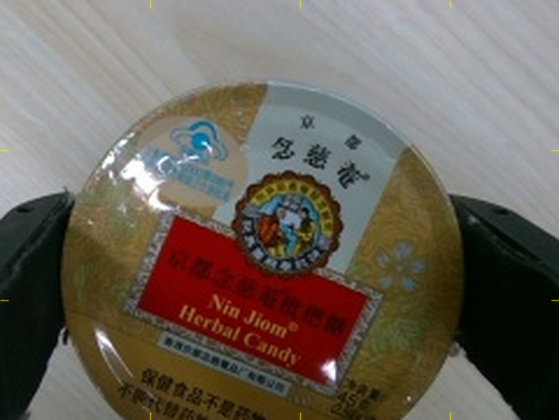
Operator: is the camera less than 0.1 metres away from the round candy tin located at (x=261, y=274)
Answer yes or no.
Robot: yes
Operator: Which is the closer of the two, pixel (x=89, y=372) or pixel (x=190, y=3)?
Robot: pixel (x=89, y=372)
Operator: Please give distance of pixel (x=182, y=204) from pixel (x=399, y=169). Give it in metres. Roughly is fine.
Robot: about 0.03 metres
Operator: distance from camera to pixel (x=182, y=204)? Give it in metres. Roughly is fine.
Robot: about 0.07 metres
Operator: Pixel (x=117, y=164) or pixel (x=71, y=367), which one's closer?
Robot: pixel (x=117, y=164)
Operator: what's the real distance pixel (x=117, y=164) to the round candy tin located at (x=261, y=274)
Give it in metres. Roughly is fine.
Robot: about 0.03 metres
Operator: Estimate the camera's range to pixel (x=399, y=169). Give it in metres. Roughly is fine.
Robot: about 0.08 metres
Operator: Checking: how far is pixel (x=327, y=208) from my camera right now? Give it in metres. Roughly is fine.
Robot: about 0.08 metres
